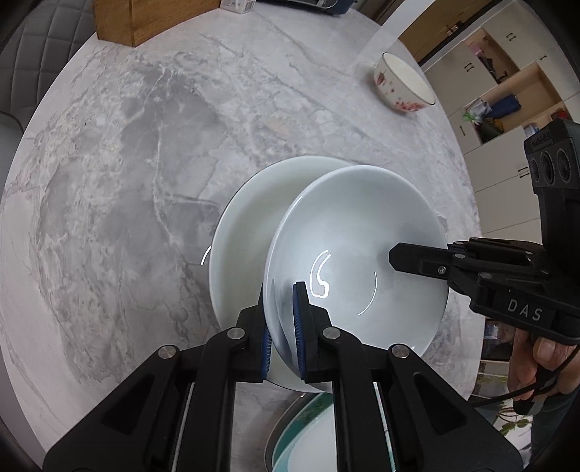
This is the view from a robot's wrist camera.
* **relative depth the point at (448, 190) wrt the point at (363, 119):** 4 centimetres
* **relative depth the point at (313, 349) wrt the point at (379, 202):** -5 centimetres
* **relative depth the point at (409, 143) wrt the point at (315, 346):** 22 centimetres
